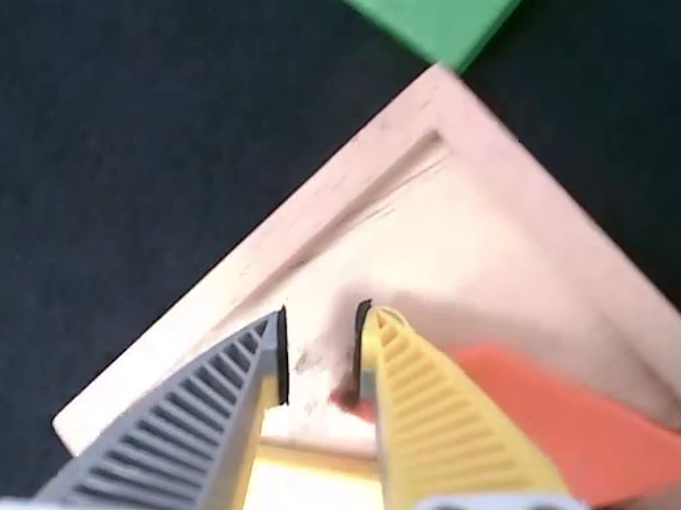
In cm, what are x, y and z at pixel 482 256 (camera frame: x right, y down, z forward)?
(2.9, 0.0, 12.5)

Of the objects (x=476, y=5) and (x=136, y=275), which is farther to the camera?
(x=136, y=275)

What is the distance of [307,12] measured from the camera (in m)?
0.127

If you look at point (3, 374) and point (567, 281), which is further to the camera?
point (3, 374)

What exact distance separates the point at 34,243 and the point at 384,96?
91 millimetres

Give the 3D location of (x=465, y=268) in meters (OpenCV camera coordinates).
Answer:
(0.026, 0.003, 0.126)

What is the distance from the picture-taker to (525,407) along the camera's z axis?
0.120 metres

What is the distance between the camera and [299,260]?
13.1cm

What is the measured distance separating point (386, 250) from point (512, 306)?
0.092ft

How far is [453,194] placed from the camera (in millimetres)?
125

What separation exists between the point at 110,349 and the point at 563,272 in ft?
0.340

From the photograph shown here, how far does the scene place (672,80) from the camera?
11.8 cm

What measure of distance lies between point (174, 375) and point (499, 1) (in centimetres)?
9.3

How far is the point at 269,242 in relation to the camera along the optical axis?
5.10 inches

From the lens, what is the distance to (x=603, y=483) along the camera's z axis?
11.8 centimetres

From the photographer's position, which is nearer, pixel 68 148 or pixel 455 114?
pixel 455 114

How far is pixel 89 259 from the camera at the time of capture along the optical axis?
0.142 meters
